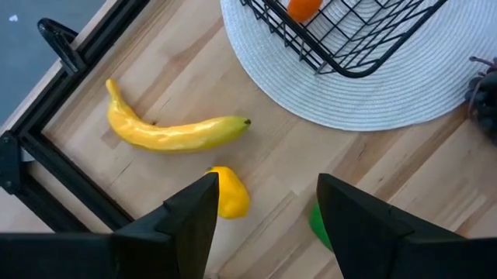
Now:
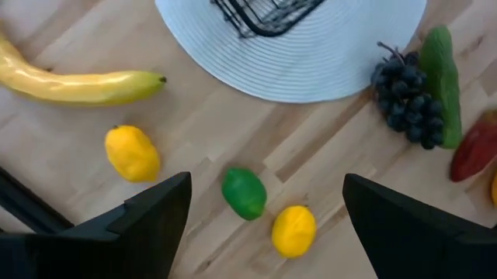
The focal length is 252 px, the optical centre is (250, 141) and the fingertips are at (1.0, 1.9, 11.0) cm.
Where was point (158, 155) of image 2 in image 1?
[246, 192]
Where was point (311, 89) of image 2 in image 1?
[394, 114]
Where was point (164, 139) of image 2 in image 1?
[250, 176]
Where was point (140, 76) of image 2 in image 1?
[228, 121]
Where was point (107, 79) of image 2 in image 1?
[201, 126]
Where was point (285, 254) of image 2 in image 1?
out of view
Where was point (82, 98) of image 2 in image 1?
[182, 145]
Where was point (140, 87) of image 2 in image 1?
[228, 131]
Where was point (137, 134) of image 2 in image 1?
[228, 174]
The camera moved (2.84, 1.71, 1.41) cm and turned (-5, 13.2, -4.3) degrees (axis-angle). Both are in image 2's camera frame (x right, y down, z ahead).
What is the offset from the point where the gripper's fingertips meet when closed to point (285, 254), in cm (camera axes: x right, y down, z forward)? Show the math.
In image 1: out of view, so can't triangulate
Estimated depth ≈ 31.7 cm
Right of the camera = (x - centre x) * depth / focal length = (285 - 250) * 31.7 / 252 = 4.4 cm
Down from the camera = (y - centre y) * depth / focal length = (254 - 141) * 31.7 / 252 = 14.2 cm
Offset = (right, down, depth) - fingertips = (4.4, 14.2, 31.7) - (1.0, 1.9, 11.0) = (3.4, 12.3, 20.7) cm
Is that point where the fingertips would close? no
